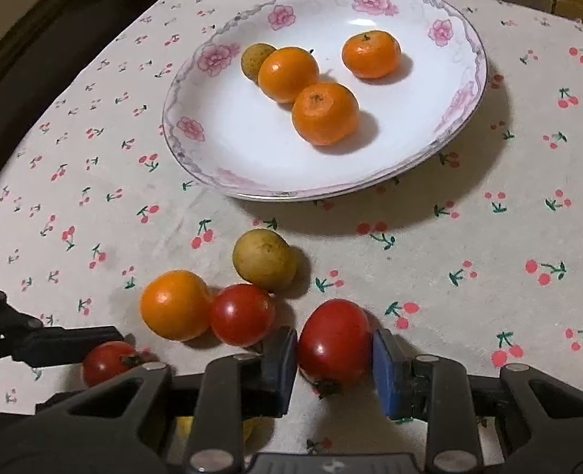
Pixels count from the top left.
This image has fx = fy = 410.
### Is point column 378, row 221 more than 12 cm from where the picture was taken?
Yes.

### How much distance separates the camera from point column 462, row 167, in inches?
I'd estimate 7.8 in.

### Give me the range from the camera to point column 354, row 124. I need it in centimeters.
Point column 354, row 124 sits about 20.5 cm away.

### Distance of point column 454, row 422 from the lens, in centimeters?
The camera is 6.6 cm from point column 454, row 422.

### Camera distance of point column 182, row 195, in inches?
The camera is 9.7 in from point column 182, row 195.

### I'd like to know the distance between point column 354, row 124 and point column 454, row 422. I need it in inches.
approx 6.5 in

